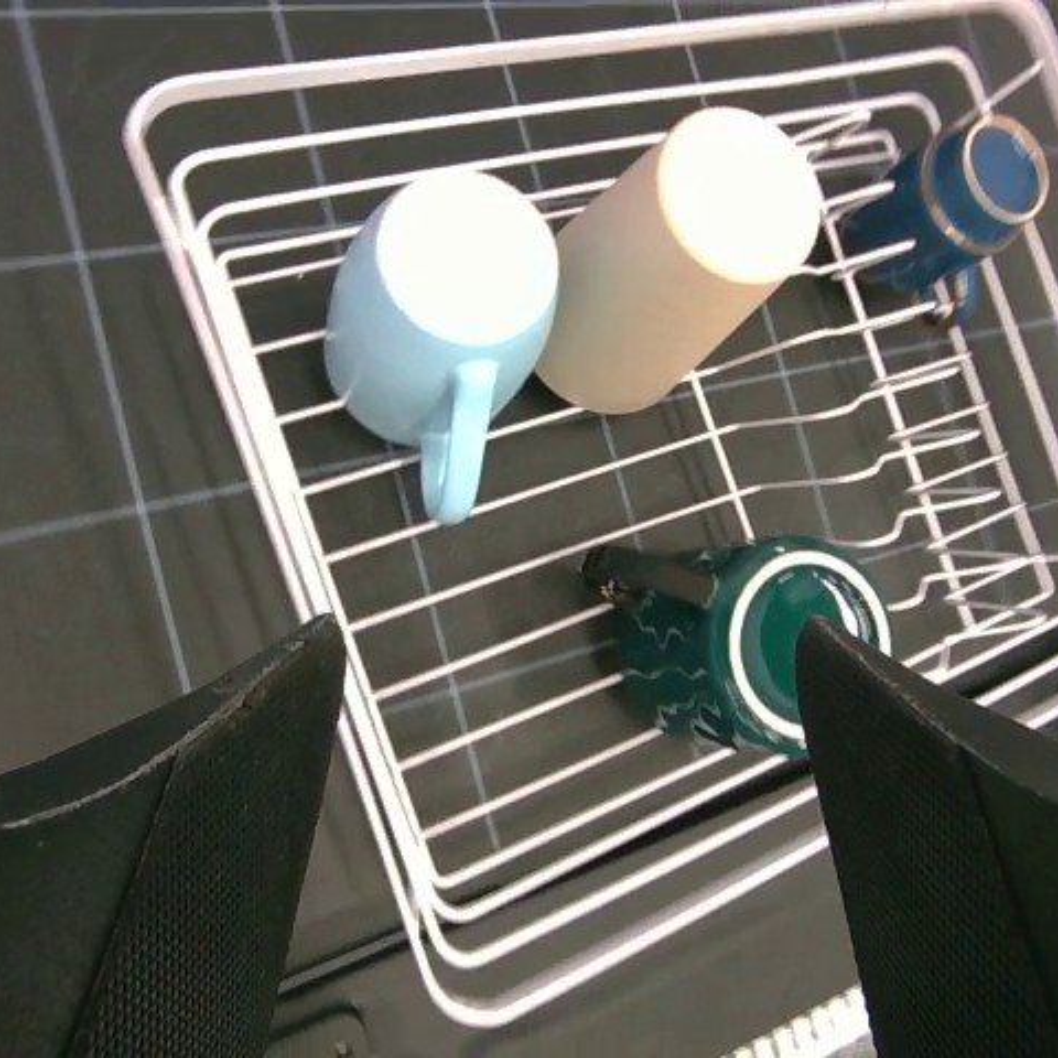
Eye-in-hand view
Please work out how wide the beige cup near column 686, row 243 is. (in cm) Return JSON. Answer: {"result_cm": 7}
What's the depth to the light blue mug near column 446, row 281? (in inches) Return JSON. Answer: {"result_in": 11}
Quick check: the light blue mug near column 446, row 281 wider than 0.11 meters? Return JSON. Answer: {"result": false}
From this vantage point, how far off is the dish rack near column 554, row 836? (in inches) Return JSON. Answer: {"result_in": 15}
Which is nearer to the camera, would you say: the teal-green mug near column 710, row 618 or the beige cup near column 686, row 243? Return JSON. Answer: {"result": "beige cup"}
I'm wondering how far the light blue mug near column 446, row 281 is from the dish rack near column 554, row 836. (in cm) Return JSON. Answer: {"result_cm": 25}
